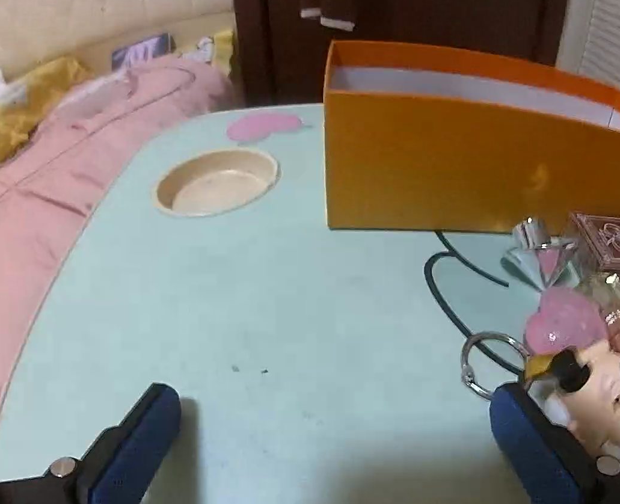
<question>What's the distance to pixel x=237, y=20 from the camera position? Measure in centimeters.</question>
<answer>Around 69.5 cm.</answer>
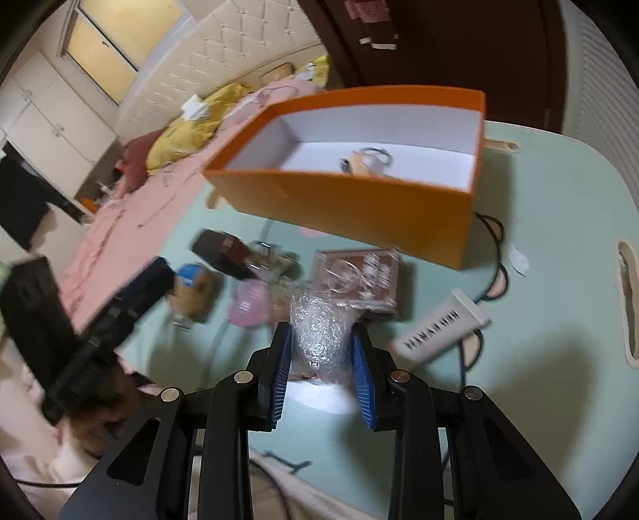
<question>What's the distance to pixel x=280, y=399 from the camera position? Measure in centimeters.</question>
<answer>Around 7.9 cm.</answer>
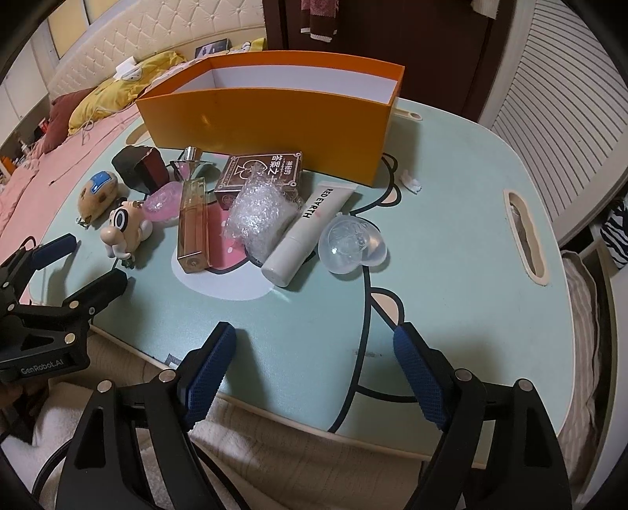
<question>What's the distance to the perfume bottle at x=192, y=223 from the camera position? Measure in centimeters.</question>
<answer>Around 13.5 cm.</answer>
